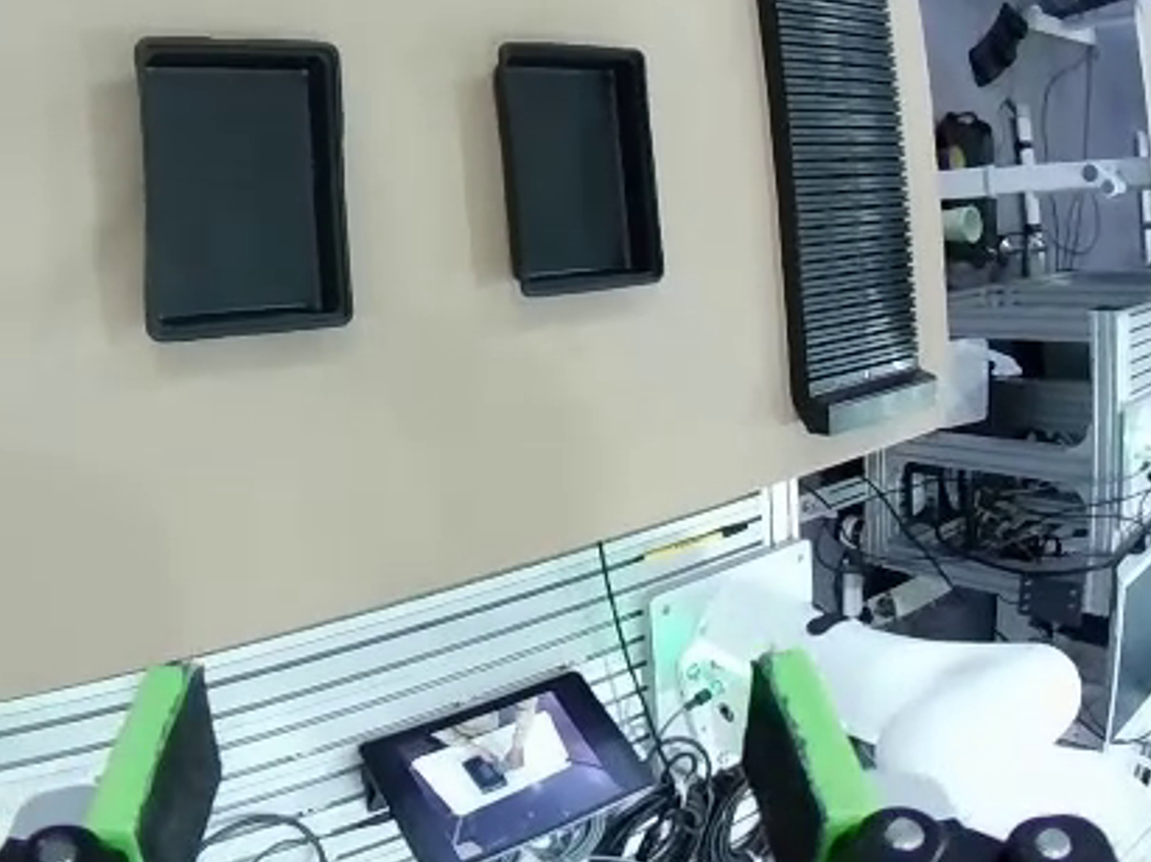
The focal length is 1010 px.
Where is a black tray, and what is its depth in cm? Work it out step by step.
Pixel: (245, 225)
Opposite edges: (237, 42), (250, 335)
Apparent size = √((250 − 237)² + (335 − 42)²) = 293 px
Physical size ≈ 19.2 cm
Depth = focal length × physical size ÷ apparent size = 1010 × 19.2 ÷ 293 = 66.2 cm
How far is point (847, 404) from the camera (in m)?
0.91
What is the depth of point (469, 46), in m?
0.73
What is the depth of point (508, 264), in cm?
76.2
